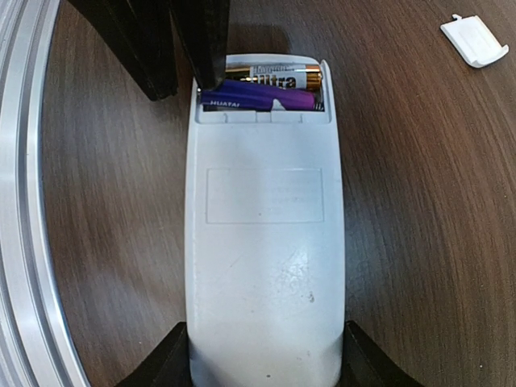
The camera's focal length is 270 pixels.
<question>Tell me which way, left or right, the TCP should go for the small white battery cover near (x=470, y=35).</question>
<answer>right</answer>
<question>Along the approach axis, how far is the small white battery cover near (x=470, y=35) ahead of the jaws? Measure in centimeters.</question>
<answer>8.6 cm</answer>
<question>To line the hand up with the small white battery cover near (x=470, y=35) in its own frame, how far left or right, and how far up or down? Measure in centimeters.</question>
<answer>right 13.0 cm, then up 13.0 cm</answer>
